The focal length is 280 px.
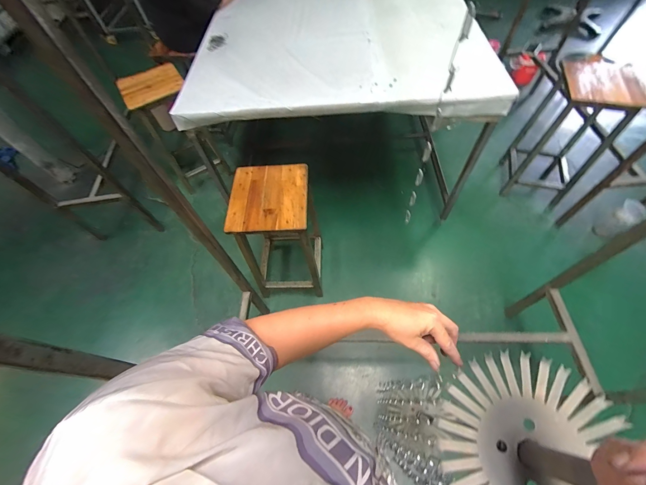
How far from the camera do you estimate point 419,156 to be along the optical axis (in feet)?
5.739

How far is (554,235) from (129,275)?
232.2 cm

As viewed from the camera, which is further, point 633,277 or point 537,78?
point 537,78

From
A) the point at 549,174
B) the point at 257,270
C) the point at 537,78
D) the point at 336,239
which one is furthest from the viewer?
the point at 537,78

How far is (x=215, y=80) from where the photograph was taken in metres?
1.114

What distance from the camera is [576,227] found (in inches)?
62.05

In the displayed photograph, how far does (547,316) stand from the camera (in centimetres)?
119.9

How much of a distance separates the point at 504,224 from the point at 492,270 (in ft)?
1.120

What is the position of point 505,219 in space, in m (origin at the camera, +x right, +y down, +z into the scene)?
(1.064, -0.133, 1.642)

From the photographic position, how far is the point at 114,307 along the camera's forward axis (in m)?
1.474

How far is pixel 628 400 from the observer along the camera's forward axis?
0.793 meters

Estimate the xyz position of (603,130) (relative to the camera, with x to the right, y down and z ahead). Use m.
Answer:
(1.400, -0.558, 1.405)

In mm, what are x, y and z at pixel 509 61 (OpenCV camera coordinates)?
(1394, -1348, 2101)

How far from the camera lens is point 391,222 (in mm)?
1627

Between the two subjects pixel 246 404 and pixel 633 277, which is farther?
pixel 633 277

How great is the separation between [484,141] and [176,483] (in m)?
1.340

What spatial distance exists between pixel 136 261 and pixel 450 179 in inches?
80.18

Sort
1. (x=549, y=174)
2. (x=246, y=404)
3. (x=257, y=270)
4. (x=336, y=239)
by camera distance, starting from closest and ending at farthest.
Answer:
(x=246, y=404) → (x=257, y=270) → (x=336, y=239) → (x=549, y=174)

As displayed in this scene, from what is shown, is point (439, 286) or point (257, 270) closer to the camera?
point (257, 270)

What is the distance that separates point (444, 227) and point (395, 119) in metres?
0.699

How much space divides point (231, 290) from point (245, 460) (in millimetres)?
1350

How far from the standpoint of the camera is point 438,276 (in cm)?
147.5

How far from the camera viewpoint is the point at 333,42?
3.907ft
